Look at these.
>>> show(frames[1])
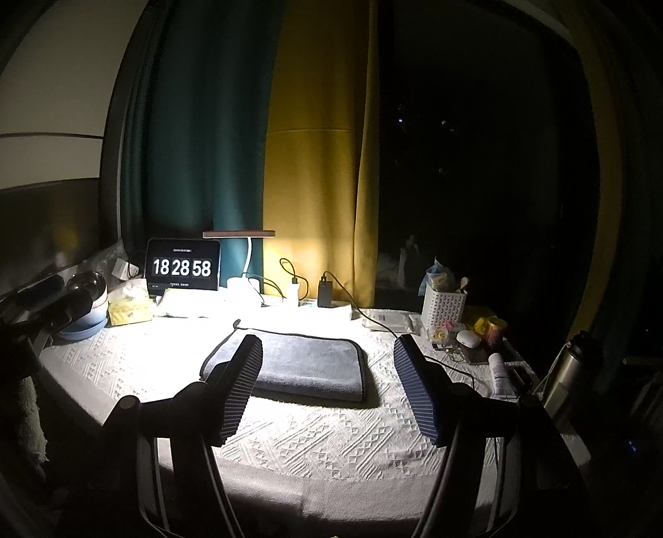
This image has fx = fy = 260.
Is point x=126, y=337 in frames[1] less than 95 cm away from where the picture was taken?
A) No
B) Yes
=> B
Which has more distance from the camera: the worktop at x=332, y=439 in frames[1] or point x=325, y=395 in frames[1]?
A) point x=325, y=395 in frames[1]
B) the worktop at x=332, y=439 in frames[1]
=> A
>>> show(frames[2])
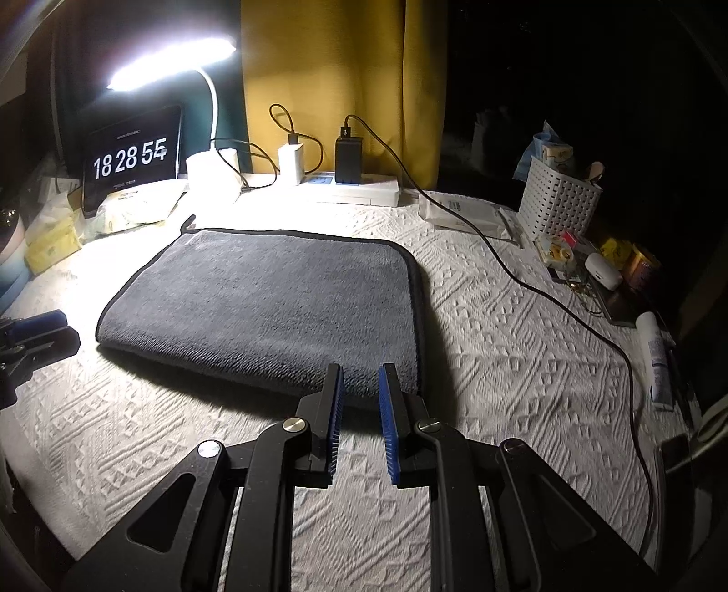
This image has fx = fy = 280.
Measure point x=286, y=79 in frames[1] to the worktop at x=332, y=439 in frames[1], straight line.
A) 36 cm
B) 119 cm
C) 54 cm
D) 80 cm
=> D
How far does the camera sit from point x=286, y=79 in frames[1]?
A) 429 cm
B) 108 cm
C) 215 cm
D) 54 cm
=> D
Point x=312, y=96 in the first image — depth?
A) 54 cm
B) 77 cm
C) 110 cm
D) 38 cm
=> A
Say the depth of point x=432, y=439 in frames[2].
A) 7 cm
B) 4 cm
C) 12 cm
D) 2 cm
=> A
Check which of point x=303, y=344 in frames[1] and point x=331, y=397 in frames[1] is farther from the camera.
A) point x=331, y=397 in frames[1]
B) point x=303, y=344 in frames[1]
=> B
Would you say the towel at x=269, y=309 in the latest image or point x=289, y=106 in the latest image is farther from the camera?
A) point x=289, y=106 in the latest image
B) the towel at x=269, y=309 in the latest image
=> A
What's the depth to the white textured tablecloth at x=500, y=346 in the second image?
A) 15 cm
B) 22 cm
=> B
